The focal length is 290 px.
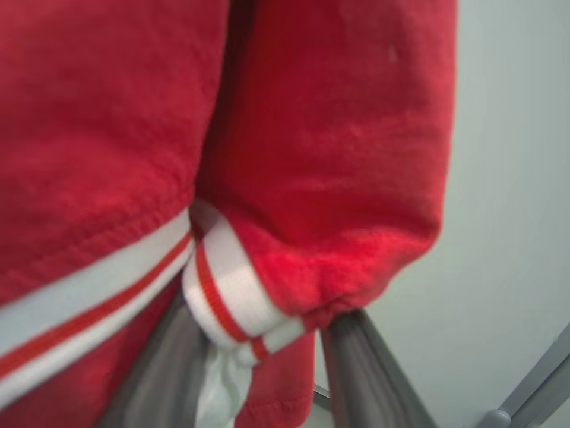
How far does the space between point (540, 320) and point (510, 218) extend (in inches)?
7.37

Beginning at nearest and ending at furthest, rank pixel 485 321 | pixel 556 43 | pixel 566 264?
pixel 556 43, pixel 566 264, pixel 485 321

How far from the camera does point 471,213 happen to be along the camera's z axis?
0.505 metres

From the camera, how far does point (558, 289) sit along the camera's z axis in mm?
498

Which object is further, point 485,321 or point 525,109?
point 485,321

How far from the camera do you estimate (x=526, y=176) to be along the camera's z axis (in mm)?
468

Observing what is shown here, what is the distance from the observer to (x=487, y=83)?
447 mm

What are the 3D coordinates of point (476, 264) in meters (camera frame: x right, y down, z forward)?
(0.325, 0.086, 0.524)

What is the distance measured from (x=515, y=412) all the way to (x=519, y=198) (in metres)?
0.412

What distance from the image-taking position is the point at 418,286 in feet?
1.839

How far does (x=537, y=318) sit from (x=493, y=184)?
0.245 m

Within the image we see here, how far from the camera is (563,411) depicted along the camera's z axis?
53.6cm

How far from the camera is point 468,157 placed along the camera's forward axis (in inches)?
18.98

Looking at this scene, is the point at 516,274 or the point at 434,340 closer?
the point at 516,274

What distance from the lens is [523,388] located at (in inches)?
21.71

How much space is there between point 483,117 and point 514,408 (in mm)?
535

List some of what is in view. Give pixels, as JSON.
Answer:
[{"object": "striped cuff", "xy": [230, 302]}]

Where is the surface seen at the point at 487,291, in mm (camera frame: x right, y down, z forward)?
(347, 133, 529)
